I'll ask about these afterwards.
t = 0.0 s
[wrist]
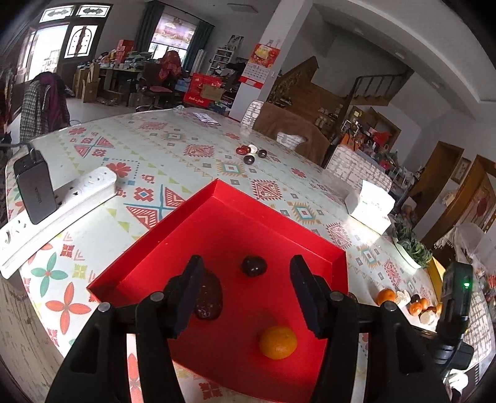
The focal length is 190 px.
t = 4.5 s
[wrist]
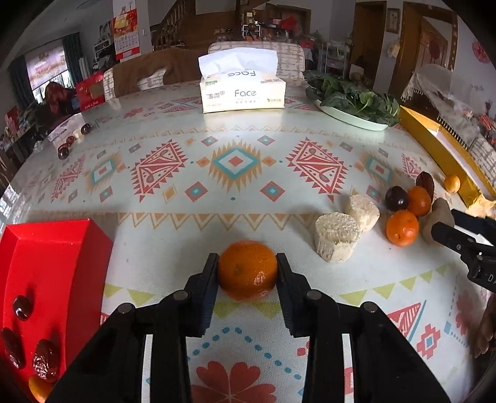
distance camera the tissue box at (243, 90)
About 0.259 metres.
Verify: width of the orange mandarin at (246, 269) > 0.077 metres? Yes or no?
No
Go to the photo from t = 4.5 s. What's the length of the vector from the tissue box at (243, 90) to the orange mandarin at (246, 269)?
Close to 0.273 metres.
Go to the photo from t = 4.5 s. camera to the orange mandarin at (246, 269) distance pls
Roughly 0.095 metres from the viewpoint.
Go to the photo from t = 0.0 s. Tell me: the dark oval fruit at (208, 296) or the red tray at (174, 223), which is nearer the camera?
That would be the dark oval fruit.
